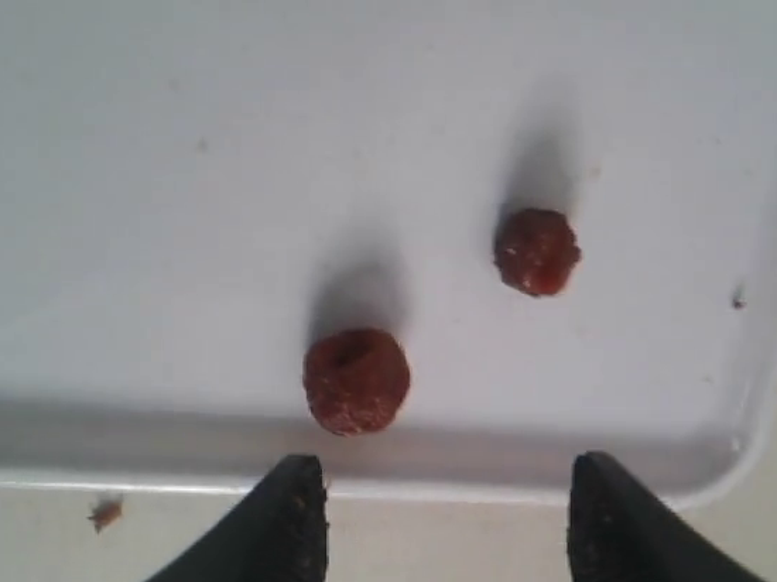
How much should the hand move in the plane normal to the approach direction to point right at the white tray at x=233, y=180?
left 5.4 cm and up 4.3 cm

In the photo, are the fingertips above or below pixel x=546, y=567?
above

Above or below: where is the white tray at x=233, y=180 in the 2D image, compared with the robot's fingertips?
above

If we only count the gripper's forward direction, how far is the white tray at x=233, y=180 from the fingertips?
7.8 cm

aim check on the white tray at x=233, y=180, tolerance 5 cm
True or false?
false

